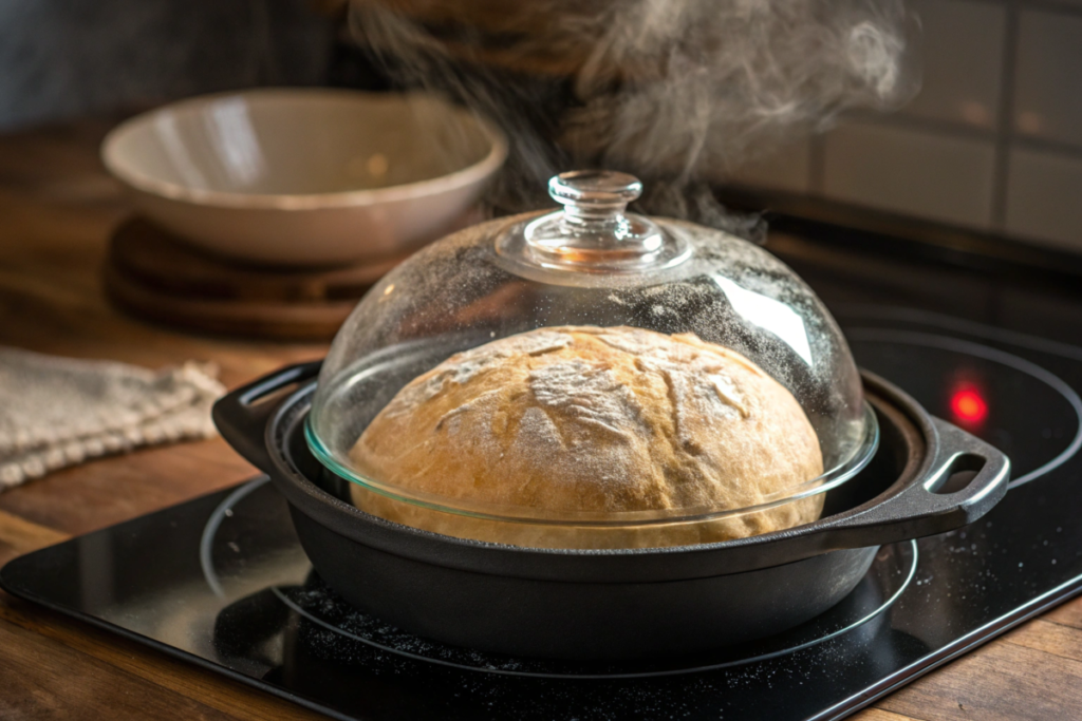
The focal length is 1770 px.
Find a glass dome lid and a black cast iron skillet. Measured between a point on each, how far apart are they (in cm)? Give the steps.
Glass dome lid: at (627, 400), depth ≈ 75.4 cm
Black cast iron skillet: at (620, 579), depth ≈ 70.4 cm
Difference in the image plane ≈ 7.0 cm
Depth difference = 75.4 - 70.4 = 5.0 cm
Total distance = sqrt(difference in the image plane^2 + depth difference^2) = sqrt(7.0^2 + 5.0^2) = 8.6 cm
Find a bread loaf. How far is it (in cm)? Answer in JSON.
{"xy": [591, 443], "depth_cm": 73.9}
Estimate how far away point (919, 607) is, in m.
0.80
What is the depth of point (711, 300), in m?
0.79
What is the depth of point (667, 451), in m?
0.74
